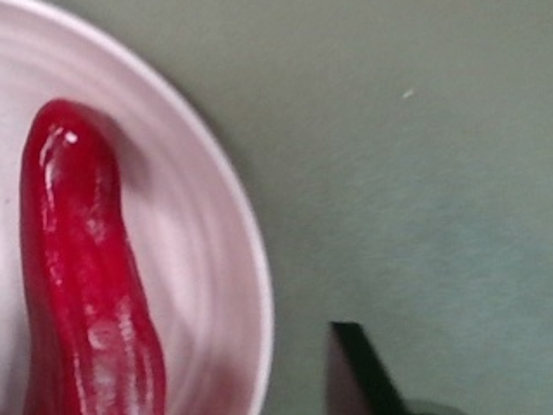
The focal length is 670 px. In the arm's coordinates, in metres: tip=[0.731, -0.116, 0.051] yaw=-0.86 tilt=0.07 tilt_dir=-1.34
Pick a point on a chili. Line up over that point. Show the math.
Chili: at (87, 319)
Spot straight below the gripper: (139, 336)
Error right in the picture ≈ -0.013 m
Error up in the picture ≈ 0.006 m
Picture right, in the arm's axes = (cos(yaw), sin(yaw)) = (cos(-0.86), sin(-0.86)) = (0.652, -0.758)
Picture up, in the arm's axes = (-sin(yaw), cos(yaw)) = (0.758, 0.652)
Move = error right × picture right + error up × picture up = -0.013 × (0.652, -0.758) + 0.006 × (0.758, 0.652) = (-0.004, 0.014) m
New position = tip + move = (0.731, -0.116) + (-0.004, 0.014) = (0.727, -0.102) m
Length of the move = √((-0.004)² + 0.014²) = 0.015 m
Lined up already (within 0.02 m)? 0.015 < 0.02, so yes
